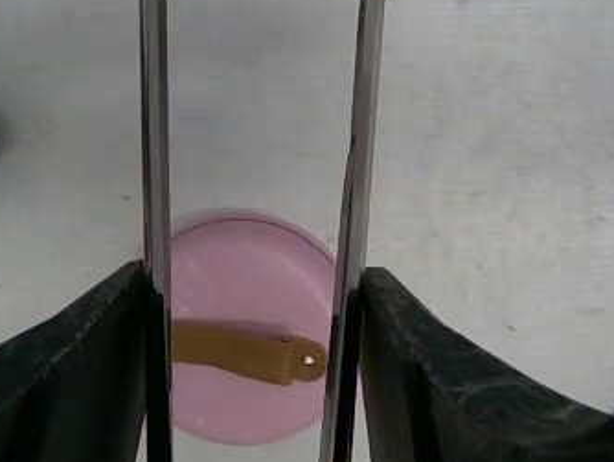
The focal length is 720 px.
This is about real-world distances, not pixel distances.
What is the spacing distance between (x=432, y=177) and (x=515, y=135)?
0.131 feet

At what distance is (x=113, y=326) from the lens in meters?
0.12

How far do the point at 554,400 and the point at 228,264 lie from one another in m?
0.24

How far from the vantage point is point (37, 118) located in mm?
318

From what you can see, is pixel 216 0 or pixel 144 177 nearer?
pixel 216 0

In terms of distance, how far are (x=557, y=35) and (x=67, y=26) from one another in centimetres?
21.0

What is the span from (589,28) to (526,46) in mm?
26

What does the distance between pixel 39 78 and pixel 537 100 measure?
8.57 inches

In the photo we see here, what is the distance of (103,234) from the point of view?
334 millimetres

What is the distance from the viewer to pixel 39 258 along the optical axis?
0.34 metres

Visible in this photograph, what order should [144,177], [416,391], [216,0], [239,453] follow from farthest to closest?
[239,453] → [144,177] → [216,0] → [416,391]

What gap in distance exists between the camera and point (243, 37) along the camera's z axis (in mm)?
306

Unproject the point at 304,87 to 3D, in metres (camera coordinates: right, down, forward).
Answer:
(-0.001, -0.062, 0.311)

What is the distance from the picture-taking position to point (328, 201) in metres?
0.33

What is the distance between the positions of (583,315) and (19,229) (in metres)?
0.27

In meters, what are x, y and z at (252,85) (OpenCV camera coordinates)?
(-0.024, -0.063, 0.312)

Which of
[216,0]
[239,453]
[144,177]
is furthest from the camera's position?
[239,453]

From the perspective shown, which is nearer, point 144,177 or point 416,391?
point 416,391

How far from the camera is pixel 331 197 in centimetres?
32.6

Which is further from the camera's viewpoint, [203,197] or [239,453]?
[239,453]

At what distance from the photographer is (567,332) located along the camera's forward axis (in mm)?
343

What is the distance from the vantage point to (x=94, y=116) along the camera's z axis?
0.32m

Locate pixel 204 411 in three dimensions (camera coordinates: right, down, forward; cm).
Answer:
(-4.7, 8.3, 33.6)
